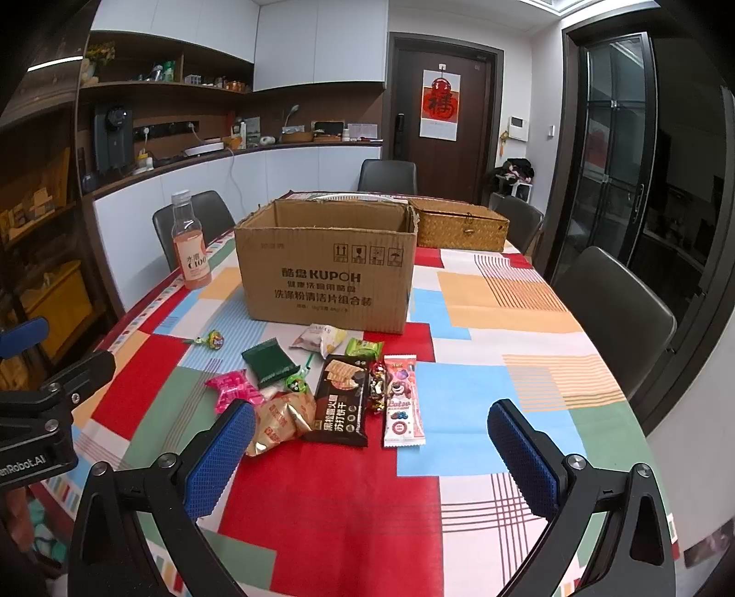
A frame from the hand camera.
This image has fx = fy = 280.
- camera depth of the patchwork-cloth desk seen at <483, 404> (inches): 11.8
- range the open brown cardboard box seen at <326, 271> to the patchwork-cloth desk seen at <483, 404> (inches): 9.7
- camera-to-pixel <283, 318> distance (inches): 15.7
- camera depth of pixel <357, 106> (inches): 72.8
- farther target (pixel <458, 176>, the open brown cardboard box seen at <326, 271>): pixel <458, 176>
